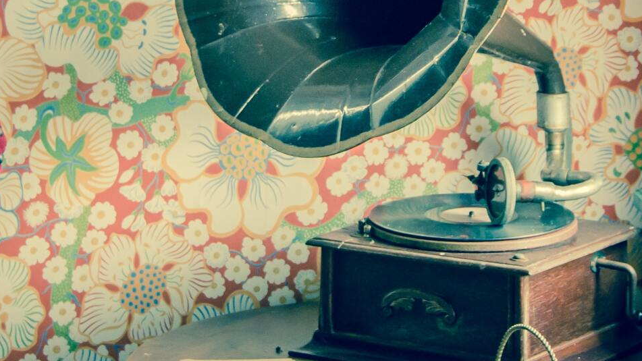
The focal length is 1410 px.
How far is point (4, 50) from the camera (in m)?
2.046
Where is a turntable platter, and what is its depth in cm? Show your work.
Pixel: (467, 225)
Opposite edges: (368, 221), (576, 227)
Apparent size = √((576 − 368)² + (227 − 221)²) = 208 px
Physical size ≈ 25.2 cm
Depth = focal length × physical size ÷ apparent size = 1410 × 25.2 ÷ 208 = 170.8 cm
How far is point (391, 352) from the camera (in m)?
1.685
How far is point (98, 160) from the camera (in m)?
2.063
